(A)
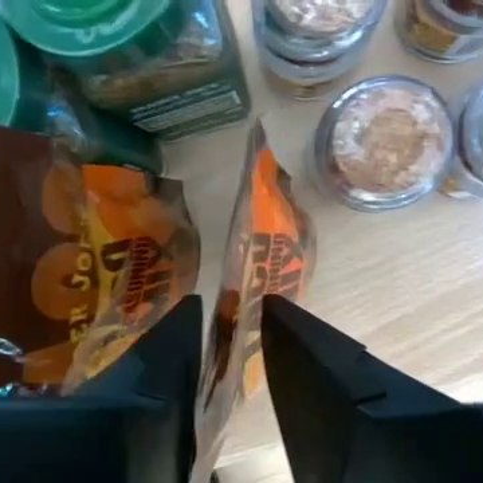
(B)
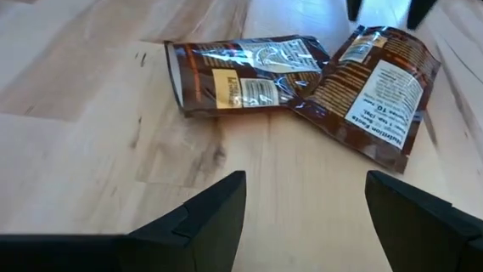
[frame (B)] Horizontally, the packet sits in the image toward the right.
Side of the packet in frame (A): left.
